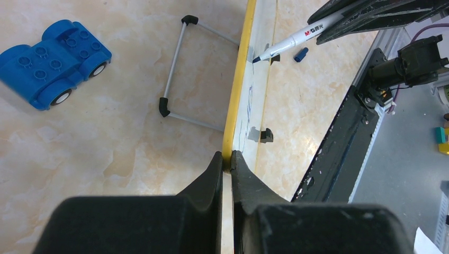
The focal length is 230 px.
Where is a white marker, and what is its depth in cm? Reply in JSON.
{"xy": [307, 33], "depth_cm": 17.6}
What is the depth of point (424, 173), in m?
0.64
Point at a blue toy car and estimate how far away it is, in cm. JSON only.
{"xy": [44, 69], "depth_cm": 21.3}
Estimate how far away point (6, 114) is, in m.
0.22
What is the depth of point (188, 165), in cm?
30.7
